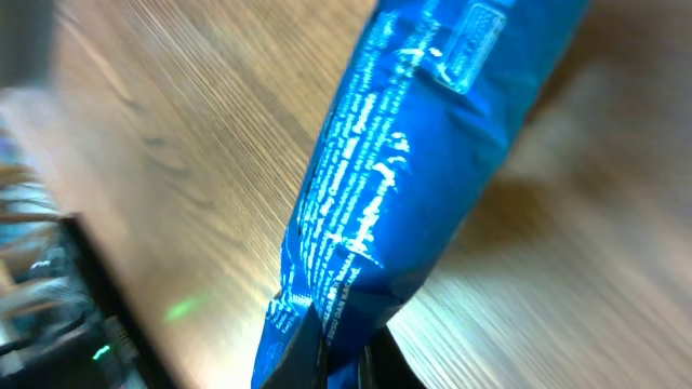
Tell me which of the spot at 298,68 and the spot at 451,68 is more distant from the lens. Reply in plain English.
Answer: Between the spot at 451,68 and the spot at 298,68, the one that lies farther from the camera is the spot at 298,68.
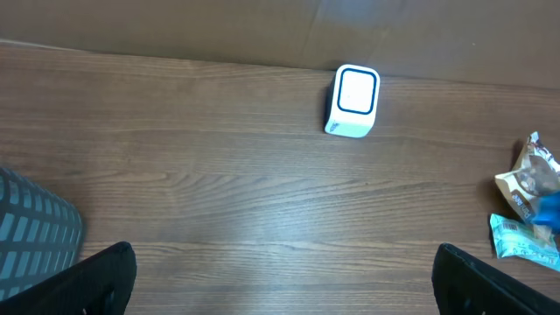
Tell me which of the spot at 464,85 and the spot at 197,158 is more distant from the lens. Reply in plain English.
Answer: Between the spot at 197,158 and the spot at 464,85, the one that lies farther from the camera is the spot at 464,85.
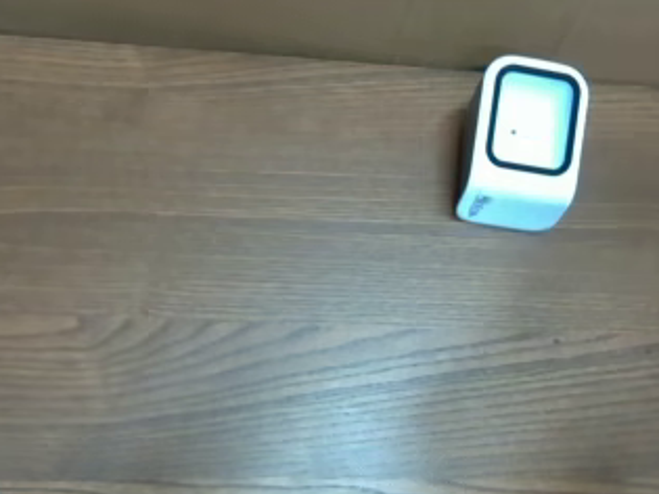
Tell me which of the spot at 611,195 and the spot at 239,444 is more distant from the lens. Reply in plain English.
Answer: Between the spot at 239,444 and the spot at 611,195, the one that lies farther from the camera is the spot at 611,195.
